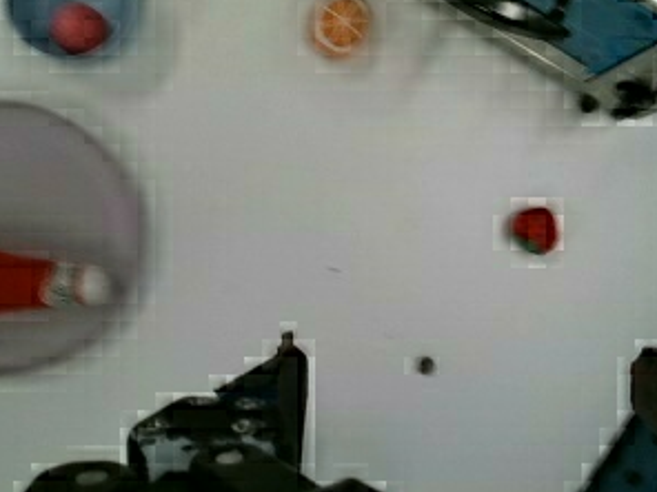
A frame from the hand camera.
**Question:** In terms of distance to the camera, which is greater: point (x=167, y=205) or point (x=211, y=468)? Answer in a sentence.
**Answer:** Point (x=167, y=205) is deeper.

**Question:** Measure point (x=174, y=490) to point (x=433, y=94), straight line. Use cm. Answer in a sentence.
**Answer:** It comes to 47.0 centimetres.

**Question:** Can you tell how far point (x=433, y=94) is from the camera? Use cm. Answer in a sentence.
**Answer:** It's about 53.3 centimetres away.

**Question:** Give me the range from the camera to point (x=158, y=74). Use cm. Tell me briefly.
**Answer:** About 53.5 centimetres from the camera.

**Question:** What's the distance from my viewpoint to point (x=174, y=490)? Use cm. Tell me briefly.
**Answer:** Around 10.2 centimetres.

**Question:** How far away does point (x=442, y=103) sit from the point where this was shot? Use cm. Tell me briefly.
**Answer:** Looks like 53.3 centimetres.

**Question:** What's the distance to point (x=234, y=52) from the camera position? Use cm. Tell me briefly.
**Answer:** 53.5 centimetres, roughly.

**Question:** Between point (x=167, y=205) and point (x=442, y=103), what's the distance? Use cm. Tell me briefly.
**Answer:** approx 22.9 centimetres

